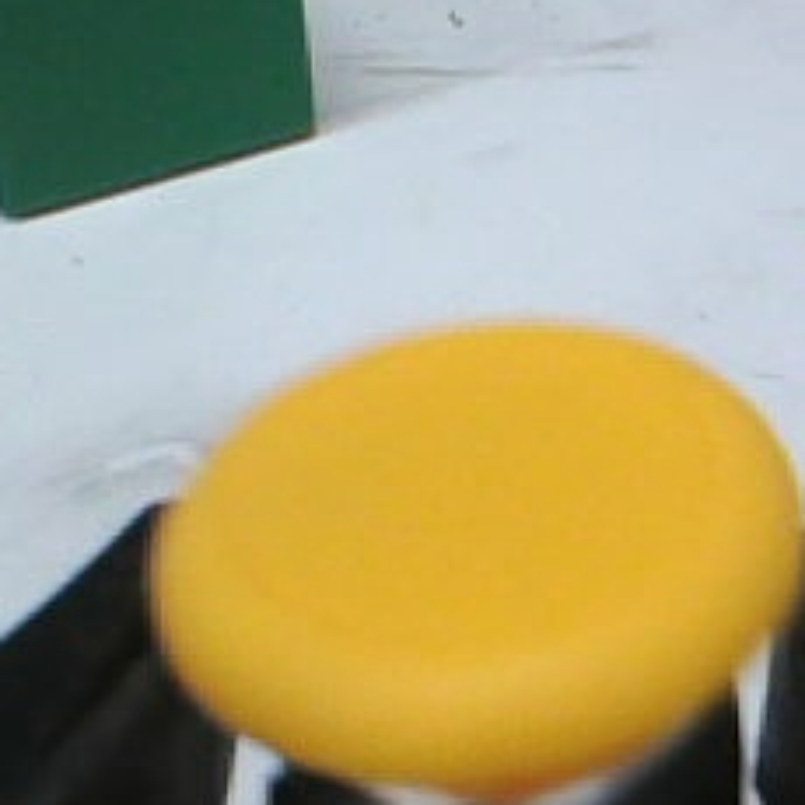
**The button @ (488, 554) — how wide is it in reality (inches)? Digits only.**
1.4

